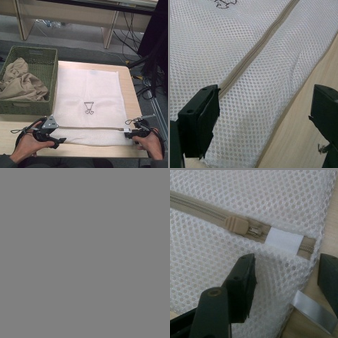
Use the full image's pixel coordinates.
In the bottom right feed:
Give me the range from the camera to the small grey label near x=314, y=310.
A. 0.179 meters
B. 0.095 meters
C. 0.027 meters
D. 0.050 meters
B

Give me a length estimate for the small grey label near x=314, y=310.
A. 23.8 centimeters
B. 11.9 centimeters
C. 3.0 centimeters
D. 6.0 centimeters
C

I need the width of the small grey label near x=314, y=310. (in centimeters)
1.1 centimeters

